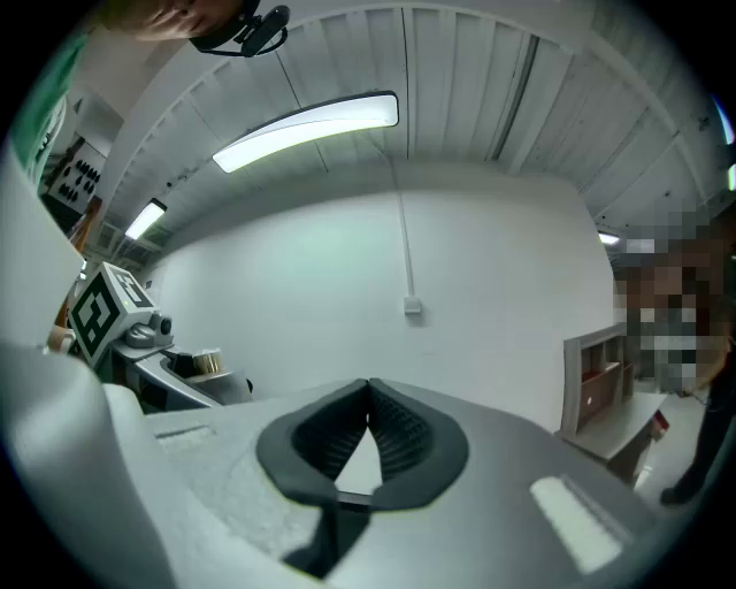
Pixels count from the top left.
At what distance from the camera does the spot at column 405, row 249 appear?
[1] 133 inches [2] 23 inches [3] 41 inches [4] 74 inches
[3]
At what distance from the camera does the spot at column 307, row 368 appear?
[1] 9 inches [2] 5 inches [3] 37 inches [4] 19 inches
[3]
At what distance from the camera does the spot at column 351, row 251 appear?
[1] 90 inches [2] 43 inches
[2]
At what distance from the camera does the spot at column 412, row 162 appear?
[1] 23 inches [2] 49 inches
[2]
